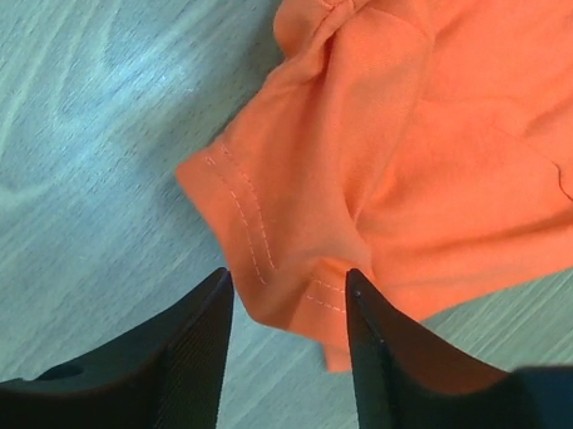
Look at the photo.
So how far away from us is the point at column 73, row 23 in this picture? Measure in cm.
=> 16.2 cm from the camera.
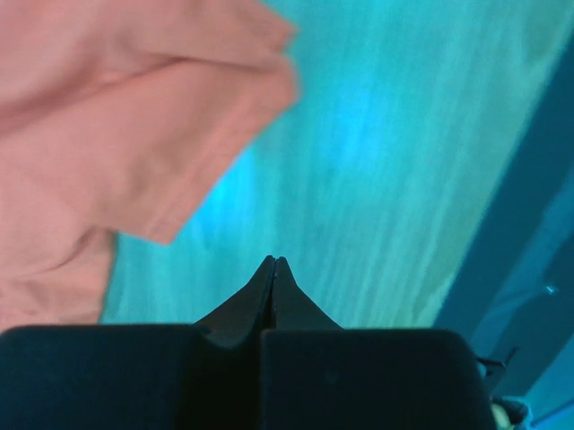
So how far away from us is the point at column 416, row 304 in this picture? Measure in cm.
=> 27.0 cm from the camera.
